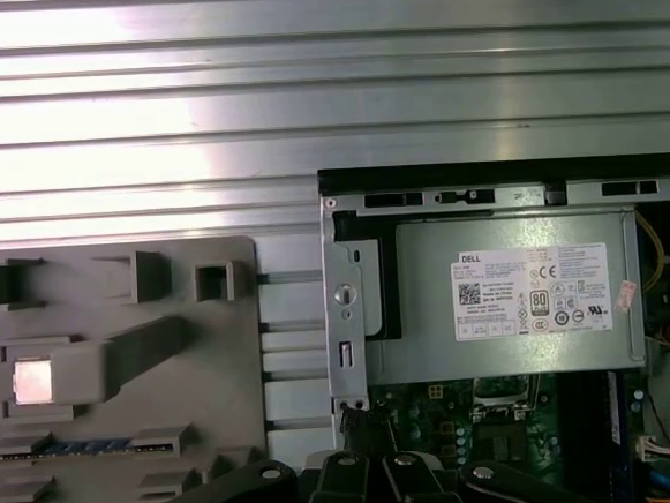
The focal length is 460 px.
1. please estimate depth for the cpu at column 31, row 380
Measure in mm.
352 mm from the camera.
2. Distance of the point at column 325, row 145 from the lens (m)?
Maybe 0.380 m.
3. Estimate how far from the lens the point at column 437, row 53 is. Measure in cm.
I'd say 38.4 cm.
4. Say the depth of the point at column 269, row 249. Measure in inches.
Its depth is about 14.8 in.
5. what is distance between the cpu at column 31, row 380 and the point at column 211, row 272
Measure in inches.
Best guess: 6.4 in.
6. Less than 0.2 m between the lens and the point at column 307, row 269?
No.
